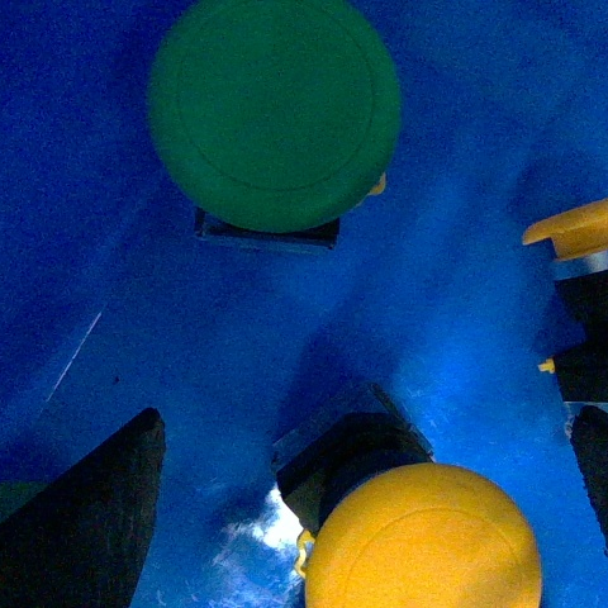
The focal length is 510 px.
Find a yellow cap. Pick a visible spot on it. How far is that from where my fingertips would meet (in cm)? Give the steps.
Where the fingertips would meet: pixel (357, 418), depth ≈ 10.2 cm
Yellow cap: pixel (428, 535), depth ≈ 7.6 cm
Ahead = object depth − fingertip depth = 7.6 − 10.2 = -2.6 cm
Right of the fingertips ≈ 0.9 cm
Down from the fingertips ≈ 1.2 cm
Distance = √(ahead² + right² + down²) = √((-2.6)² + 0.9² + 1.2²) = 3.0 cm
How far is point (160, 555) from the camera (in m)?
0.14
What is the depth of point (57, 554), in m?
0.07
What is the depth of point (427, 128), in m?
0.16
